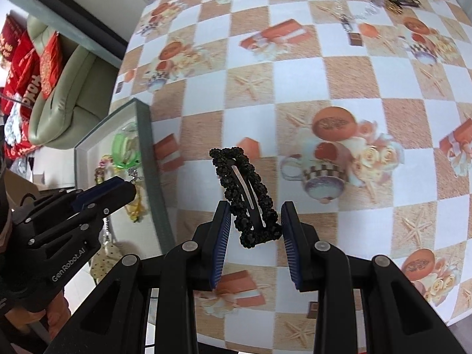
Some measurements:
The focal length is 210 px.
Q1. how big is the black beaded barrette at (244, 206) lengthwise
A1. 0.069 m

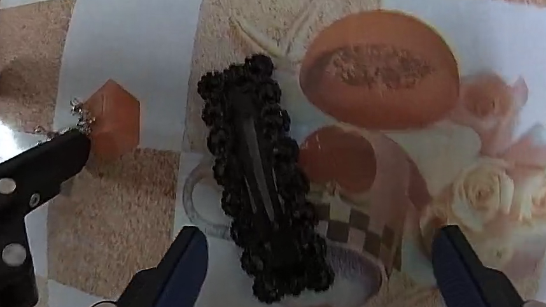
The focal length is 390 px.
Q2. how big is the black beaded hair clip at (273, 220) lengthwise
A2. 0.080 m

